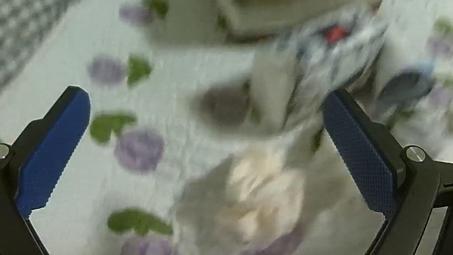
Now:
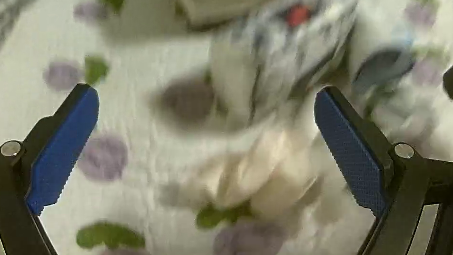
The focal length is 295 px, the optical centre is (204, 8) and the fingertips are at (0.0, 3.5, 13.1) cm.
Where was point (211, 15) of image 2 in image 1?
[254, 28]
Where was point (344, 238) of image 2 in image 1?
[357, 240]
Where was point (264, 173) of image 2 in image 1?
[287, 176]
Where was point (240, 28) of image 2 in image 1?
[284, 40]
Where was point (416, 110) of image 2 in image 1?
[432, 131]
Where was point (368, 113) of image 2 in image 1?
[388, 129]
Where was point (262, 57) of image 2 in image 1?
[303, 68]
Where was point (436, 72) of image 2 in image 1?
[451, 98]
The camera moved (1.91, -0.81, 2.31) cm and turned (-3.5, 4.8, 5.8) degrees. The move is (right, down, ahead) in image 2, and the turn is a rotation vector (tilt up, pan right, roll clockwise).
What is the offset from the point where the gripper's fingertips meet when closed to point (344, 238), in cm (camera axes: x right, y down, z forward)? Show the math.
Match in image 1: (357, 240)
Lens distortion: large, but it has little effect on this depth
Without the rotation = (357, 240) rotated by (3.5, -4.8, -5.8) degrees = (341, 190)
Disparity in y = 190 - 238 = -48 px
Pixels from centre = 190 - 8 = 182 px
Depth = (focal length · move down - pixels from centre · move ahead) / disparity = (295 · (-0.81) - 182 · 2.31) / (-48) = (-238.95 - 420.42) / (-48) = -659.37 / (-48) = 13.7 cm
Right of the camera ≈ 9.5 cm
Down from the camera ≈ 15.6 cm
Offset = (right, down, depth) - fingertips = (9.5, 15.6, 13.7) - (0.0, 3.5, 13.1) = (9.5, 12.1, 0.6) cm
Between the fingers? no
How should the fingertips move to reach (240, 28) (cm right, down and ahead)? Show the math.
Match in image 1: (284, 40)
Lens distortion: too large to triangulate
Depth ≈ 19.8 cm
Right of the camera = (x - centre x) · depth / focal length = (240 - 204) · 19.8 / 295 = 2.4 cm
Down from the camera = (y - centre y) · depth / focal length = (28 - 8) · 19.8 / 295 = 1.3 cm
Offset = (right, down, depth) - fingertips = (2.4, 1.3, 19.8) - (0.0, 3.5, 13.1) = (2.4, -2.2, 6.7) cm
Between the fingers? no
